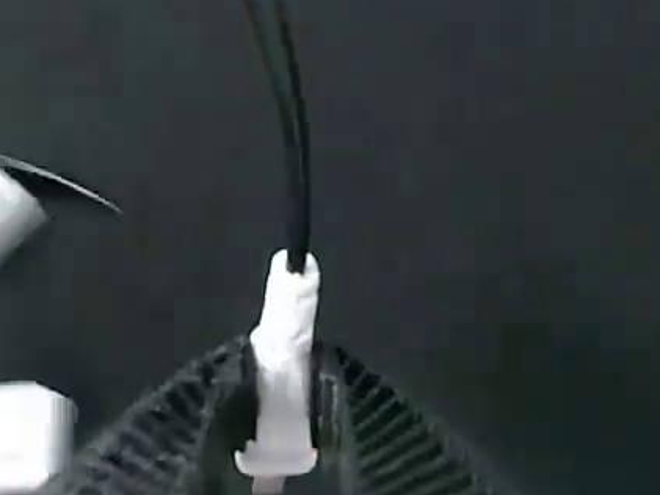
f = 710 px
(1) Does the camera see point [224, 265] at a greater distance than point [204, 451]?
Solution: yes
(2) Which is farther out, point [413, 419] or point [137, 14]? Reply in plain English.
Solution: In terms of distance to the camera, between point [413, 419] and point [137, 14] the larger belongs to point [137, 14].
(3) how far away is point [137, 14] from point [204, 451]
Answer in mm. A rough figure will do. Reply in plain English.
Solution: The actual distance between point [204, 451] and point [137, 14] is close to 211 mm.
(4) Determine whether point [535, 240] is located at a distance greater than 100 mm from the camera.
Solution: yes
(5) Which is more close to camera, point [580, 494] or point [46, 61]? Reply in plain English.
Solution: Weighing point [580, 494] against point [46, 61] for camera distance, the nearer is point [580, 494].
